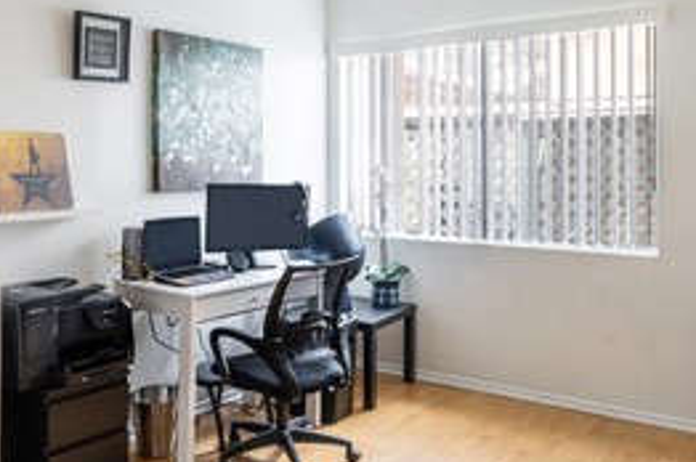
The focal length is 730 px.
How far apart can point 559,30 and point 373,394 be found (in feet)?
7.26

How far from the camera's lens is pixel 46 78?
3055 mm

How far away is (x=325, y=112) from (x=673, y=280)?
2281mm

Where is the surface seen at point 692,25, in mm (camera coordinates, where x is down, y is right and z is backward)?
(-1023, 1666, -3657)

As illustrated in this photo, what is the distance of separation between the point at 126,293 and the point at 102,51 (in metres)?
1.11

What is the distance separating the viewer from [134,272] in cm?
333

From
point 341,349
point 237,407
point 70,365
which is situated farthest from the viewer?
point 237,407

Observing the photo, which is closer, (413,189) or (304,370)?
(304,370)

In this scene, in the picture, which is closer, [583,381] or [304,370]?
[304,370]

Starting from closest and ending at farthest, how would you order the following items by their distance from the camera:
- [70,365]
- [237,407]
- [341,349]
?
[70,365], [341,349], [237,407]

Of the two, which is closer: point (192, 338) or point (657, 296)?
point (192, 338)

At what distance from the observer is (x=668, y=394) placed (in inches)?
153

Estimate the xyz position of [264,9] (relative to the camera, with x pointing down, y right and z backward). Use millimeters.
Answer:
(-1329, -510, -4241)

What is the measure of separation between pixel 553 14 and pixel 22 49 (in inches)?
107

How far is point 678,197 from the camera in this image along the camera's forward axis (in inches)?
149

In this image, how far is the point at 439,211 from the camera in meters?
4.55

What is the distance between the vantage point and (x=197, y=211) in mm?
3900

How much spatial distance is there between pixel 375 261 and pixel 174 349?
1.54 m

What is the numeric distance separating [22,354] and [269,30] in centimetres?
245

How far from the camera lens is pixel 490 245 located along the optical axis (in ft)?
14.2

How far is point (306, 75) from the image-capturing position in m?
4.63

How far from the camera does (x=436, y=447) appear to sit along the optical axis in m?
3.60

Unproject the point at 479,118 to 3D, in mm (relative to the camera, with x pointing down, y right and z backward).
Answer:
(-683, 757, -4357)
